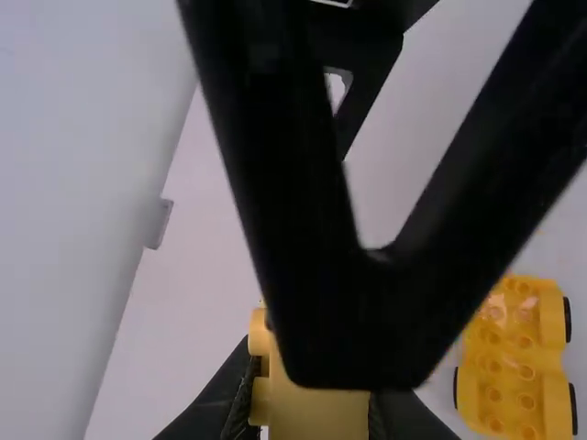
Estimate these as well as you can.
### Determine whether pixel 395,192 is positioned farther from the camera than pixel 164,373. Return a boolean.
false

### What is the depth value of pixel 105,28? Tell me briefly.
About 41.0 centimetres.

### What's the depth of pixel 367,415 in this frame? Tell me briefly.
The depth is 6.6 centimetres.

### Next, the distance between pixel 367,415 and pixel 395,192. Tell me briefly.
I'd say 25.1 centimetres.

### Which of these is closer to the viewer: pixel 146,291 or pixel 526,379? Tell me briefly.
Pixel 526,379 is closest.

